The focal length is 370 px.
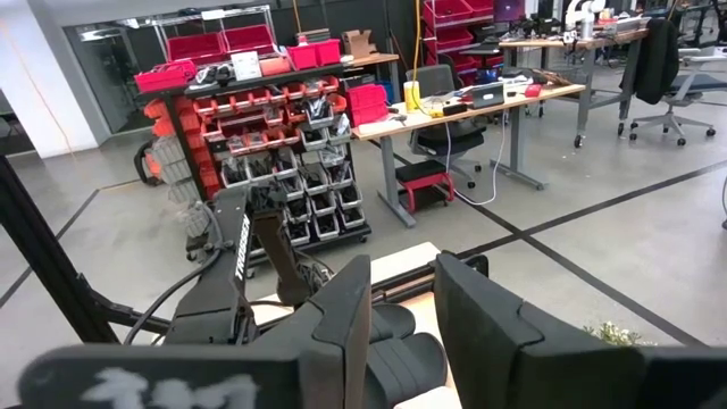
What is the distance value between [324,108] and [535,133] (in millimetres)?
2844

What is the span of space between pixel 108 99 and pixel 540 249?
6.11 metres

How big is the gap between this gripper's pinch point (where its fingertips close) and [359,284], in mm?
30

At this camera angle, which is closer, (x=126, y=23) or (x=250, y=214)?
(x=250, y=214)

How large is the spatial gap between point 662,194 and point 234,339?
3.25 metres

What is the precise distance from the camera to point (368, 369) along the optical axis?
18.41 inches

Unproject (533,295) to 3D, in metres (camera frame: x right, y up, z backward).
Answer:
(0.908, -0.485, -1.973)

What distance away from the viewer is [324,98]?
2.23 m

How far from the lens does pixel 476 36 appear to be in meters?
4.96

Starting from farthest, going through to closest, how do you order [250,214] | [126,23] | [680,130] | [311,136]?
[126,23], [680,130], [311,136], [250,214]

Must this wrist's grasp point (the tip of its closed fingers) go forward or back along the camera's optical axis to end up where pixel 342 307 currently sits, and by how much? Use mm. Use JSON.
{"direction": "back", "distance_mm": 39}

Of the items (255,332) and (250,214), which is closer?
(255,332)

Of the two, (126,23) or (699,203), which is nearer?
(699,203)

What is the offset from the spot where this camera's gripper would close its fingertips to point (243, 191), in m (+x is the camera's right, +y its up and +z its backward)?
(-0.171, 0.038, -0.376)

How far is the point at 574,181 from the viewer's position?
301.2cm

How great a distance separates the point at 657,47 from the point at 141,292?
4627mm

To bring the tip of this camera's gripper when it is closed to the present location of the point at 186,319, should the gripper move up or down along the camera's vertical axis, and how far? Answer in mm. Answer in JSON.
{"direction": "down", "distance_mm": 89}

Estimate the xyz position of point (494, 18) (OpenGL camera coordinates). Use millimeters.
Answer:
(1707, 2468, -4803)

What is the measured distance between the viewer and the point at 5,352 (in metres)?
2.20

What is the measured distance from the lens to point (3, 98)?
4.96m

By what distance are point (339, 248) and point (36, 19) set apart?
5.26 meters

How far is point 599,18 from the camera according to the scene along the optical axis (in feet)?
11.13

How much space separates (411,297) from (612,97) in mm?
3786

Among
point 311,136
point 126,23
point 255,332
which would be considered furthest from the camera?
point 126,23

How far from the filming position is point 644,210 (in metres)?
2.50

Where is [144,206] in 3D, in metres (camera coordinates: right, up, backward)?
(-2.320, -0.001, -3.840)

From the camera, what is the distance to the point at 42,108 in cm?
498.4
